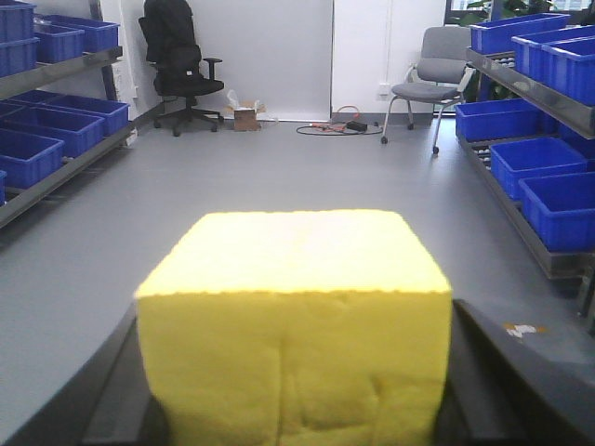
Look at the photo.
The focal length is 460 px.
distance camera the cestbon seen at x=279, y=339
no cestbon in view
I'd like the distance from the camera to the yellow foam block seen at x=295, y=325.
around 7.6 cm
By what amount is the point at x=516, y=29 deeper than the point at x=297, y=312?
around 259.6 cm
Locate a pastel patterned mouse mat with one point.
can't see any pastel patterned mouse mat
